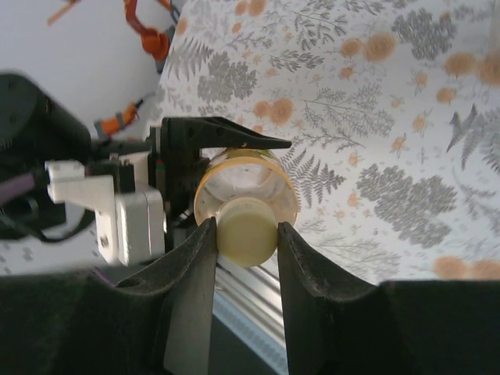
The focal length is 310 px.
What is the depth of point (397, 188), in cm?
40.4
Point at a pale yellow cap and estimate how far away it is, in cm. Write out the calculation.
Location: (246, 232)
Opposite edges: (245, 197), (248, 266)
Span in pixels = sqrt((248 - 245)^2 + (266 - 197)^2) = 69 px
True span ≈ 3.3 cm
Distance from the camera = focal length * true span / span in pixels = 310 * 3.3 / 69 = 14.8 cm
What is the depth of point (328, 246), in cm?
45.4
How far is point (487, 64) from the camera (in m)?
0.357
